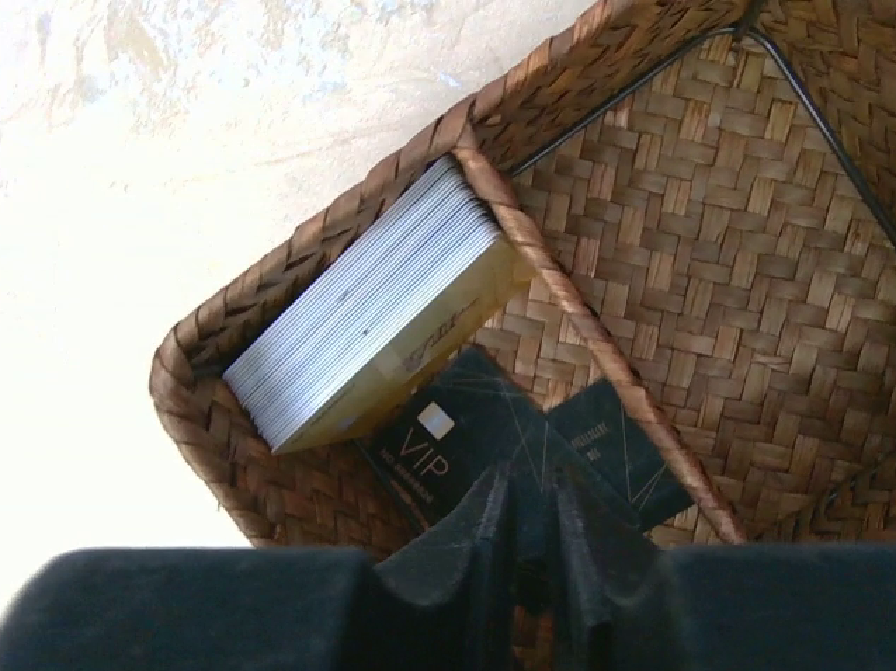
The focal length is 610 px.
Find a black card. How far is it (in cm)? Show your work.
Pixel: (605, 435)
Edges: (575, 396), (663, 522)
Apparent span = sqrt((663 - 575)**2 + (522 - 396)**2) = 154 px
Actual span ~ 5.3 cm
Depth = focal length * actual span / apparent span = 610 * 5.3 / 154 = 21.0 cm
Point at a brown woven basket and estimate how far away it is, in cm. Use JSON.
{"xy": [858, 414], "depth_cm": 19.8}
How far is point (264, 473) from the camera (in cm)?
15.3
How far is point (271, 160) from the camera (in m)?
0.21
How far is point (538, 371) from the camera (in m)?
0.21
